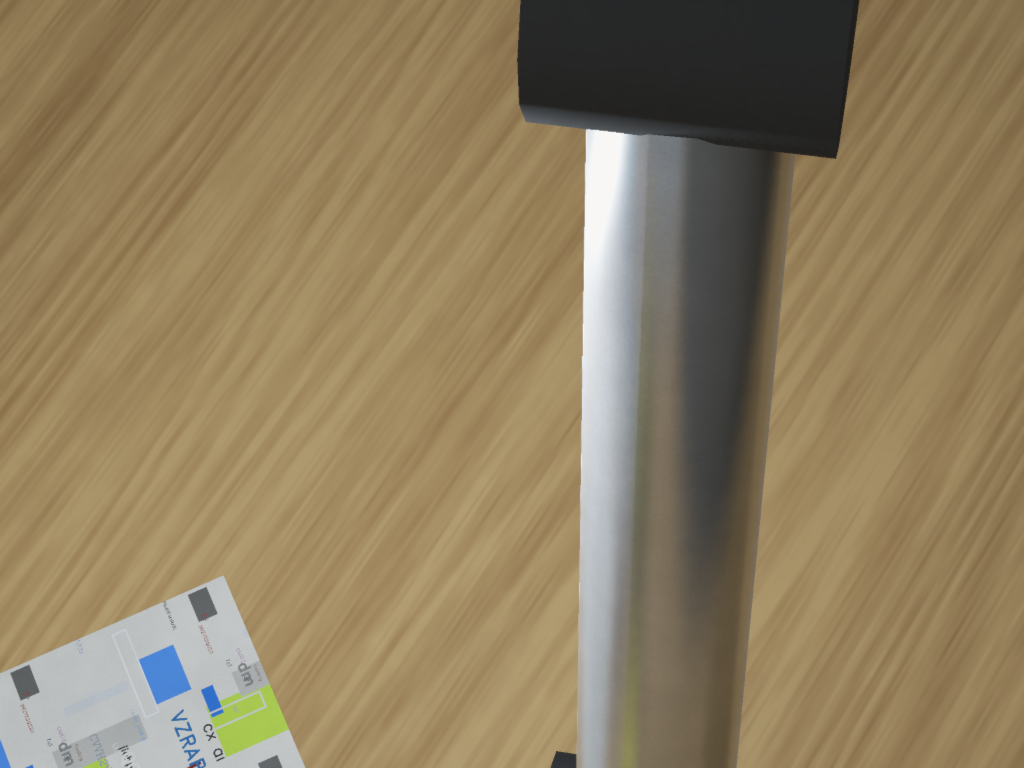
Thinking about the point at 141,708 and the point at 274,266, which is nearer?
the point at 141,708

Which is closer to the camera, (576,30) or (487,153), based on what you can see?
(576,30)

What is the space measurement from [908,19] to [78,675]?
0.446 m

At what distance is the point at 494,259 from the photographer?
1108 mm

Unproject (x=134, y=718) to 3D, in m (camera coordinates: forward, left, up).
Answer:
(1.039, 0.148, -0.131)

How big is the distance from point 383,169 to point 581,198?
0.281ft

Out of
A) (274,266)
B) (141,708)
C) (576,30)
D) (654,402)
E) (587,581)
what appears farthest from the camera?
(274,266)

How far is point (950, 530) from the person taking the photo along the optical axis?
3.436ft

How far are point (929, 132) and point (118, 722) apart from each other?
0.415 meters

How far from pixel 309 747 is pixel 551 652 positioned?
0.332 feet

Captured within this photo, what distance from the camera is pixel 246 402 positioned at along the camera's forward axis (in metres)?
1.090

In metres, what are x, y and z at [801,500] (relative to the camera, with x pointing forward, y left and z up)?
(1.056, -0.115, -0.046)

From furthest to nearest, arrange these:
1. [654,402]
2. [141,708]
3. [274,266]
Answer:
[274,266], [141,708], [654,402]

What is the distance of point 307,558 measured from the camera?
1.061 metres

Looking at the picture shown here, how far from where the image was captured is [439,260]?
110.9 cm

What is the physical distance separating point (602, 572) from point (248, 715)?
352mm

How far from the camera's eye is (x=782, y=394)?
3.527 feet

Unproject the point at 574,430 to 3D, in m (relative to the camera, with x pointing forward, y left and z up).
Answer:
(1.075, -0.025, -0.019)

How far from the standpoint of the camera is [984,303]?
108.5 cm

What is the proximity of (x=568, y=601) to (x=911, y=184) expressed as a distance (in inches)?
9.09

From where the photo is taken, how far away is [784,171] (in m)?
0.613

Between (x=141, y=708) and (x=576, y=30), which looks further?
(x=141, y=708)

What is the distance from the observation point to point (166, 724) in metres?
1.037
